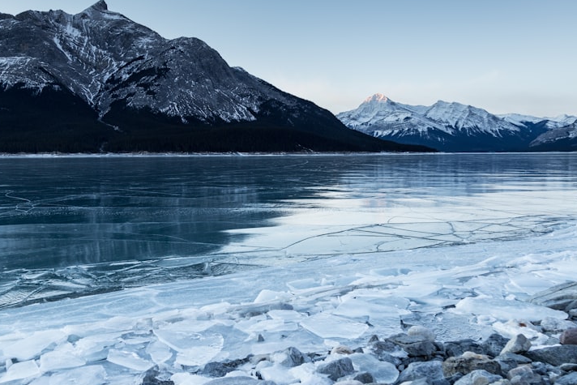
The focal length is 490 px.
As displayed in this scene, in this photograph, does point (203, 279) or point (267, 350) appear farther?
point (203, 279)

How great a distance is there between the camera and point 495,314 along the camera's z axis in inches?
287

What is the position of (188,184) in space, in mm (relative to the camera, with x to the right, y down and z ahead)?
(-6840, -545, 33012)

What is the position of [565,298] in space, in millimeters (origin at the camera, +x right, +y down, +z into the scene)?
(4064, 1563, 7623)

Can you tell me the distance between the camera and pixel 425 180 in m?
38.9

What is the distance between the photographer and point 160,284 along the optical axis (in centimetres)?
909

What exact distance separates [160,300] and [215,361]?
9.05 feet

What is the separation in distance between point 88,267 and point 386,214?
38.3ft

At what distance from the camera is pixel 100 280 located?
368 inches

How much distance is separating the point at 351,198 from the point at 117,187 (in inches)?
584

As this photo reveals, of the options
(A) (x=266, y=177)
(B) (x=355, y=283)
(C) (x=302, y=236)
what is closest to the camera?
(B) (x=355, y=283)

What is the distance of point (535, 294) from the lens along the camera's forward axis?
8172mm

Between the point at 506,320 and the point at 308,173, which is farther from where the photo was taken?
the point at 308,173

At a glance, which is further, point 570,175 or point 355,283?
point 570,175

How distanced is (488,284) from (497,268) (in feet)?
4.70

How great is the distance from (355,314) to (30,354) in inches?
170

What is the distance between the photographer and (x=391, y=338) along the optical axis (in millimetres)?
6105

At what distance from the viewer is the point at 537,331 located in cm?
647

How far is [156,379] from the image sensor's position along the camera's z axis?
4968 millimetres

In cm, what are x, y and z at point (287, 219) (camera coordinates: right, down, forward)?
(-7, 95, 1750)

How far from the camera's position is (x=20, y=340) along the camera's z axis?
5.93 meters

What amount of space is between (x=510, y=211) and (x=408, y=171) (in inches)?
1369

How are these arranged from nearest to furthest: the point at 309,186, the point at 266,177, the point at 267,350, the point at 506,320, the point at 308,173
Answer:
the point at 267,350, the point at 506,320, the point at 309,186, the point at 266,177, the point at 308,173
